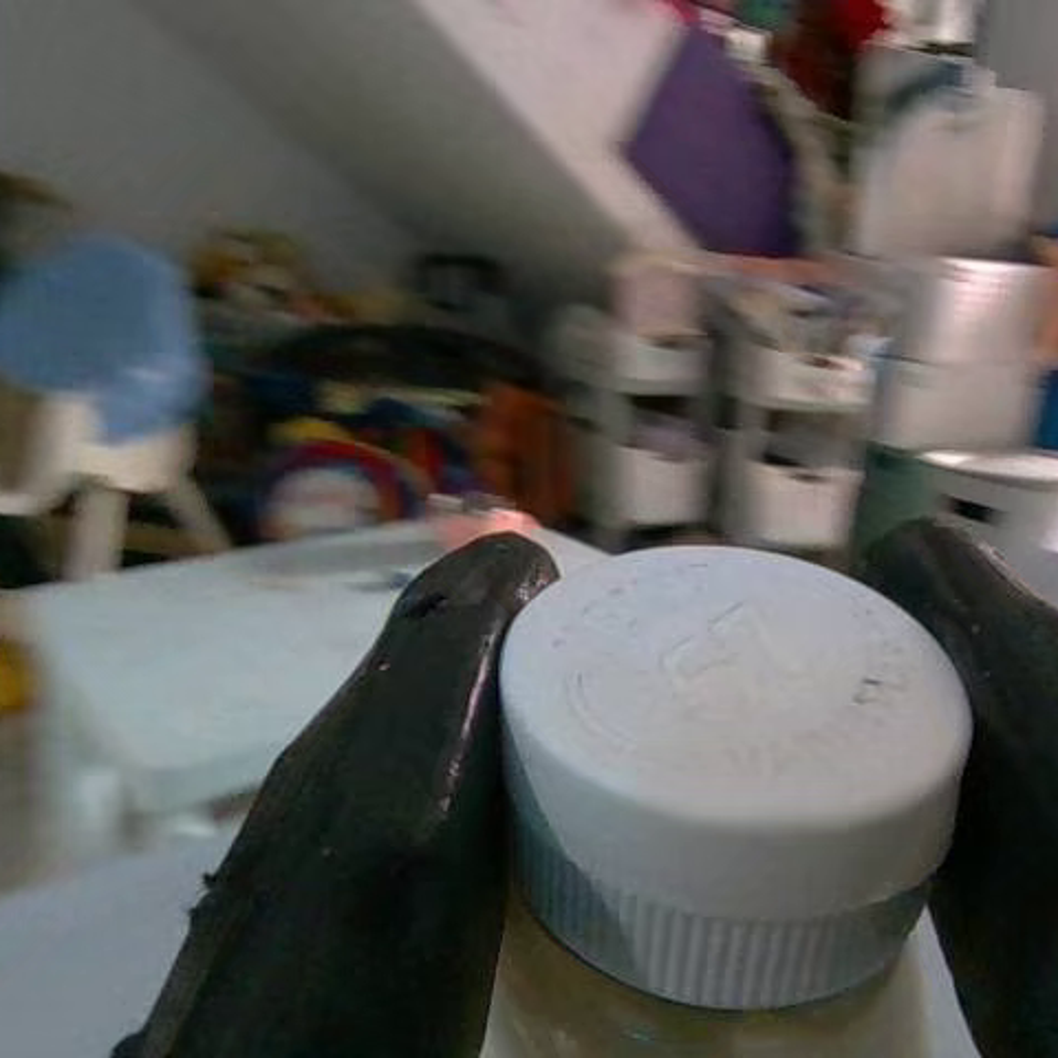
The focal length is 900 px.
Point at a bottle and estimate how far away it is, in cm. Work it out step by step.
Pixel: (737, 732)
Edge pixels: (512, 800), (953, 806)
Span in the image = √((953 - 512)² + (806 - 800)²) = 441 px
True span ≈ 3.1 cm
Depth = focal length × true span / span in the image = 900 × 3.1 / 441 = 6.3 cm
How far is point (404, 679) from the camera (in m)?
0.067
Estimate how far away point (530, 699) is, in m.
0.065
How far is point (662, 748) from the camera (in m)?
0.061
